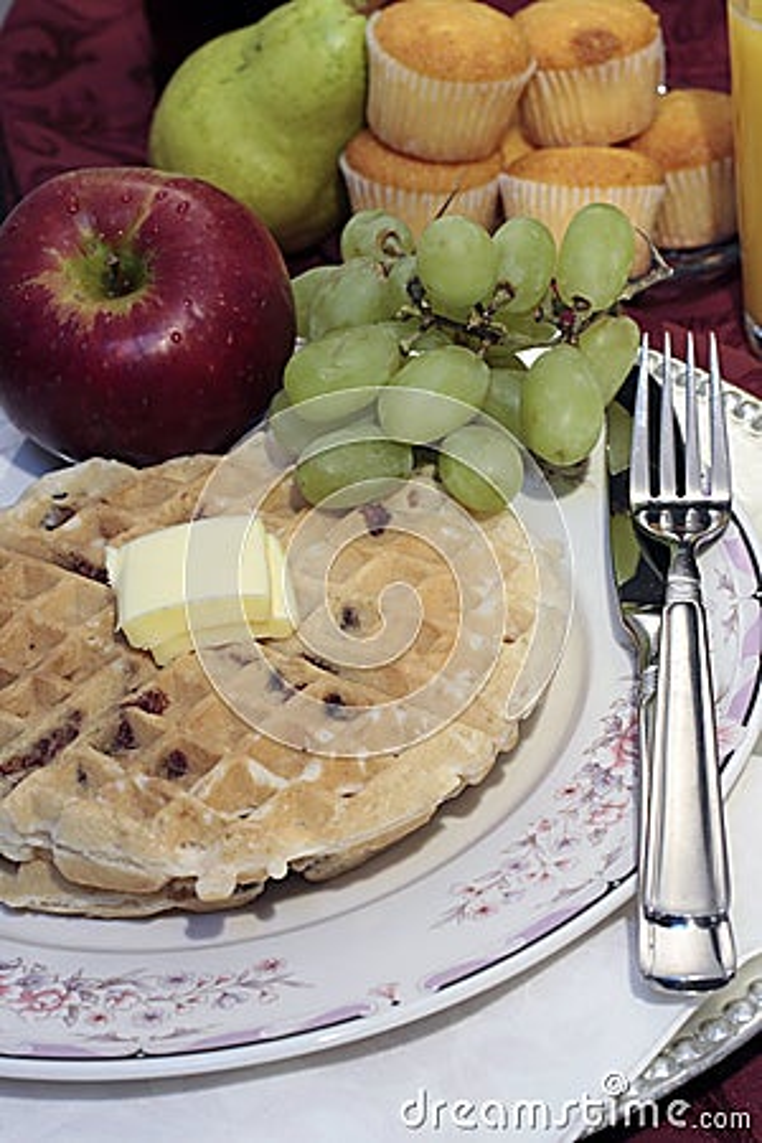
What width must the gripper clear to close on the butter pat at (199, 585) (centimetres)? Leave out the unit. 4.0
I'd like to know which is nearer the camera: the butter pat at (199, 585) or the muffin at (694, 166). butter pat
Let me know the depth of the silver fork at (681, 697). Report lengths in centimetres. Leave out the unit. 60.2
